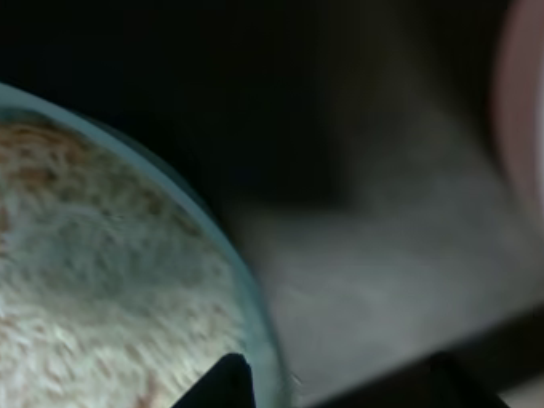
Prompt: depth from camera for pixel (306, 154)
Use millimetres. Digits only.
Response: 121

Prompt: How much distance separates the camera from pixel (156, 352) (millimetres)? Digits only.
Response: 123

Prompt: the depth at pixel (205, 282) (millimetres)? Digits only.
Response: 120

